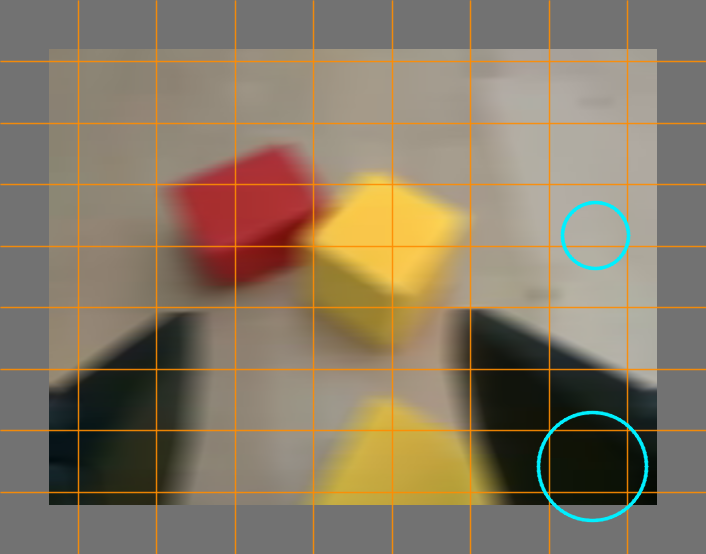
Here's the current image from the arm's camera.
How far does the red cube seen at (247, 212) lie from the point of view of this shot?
17.7cm
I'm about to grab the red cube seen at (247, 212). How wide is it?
3.9cm
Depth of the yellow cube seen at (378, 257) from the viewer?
15.5cm
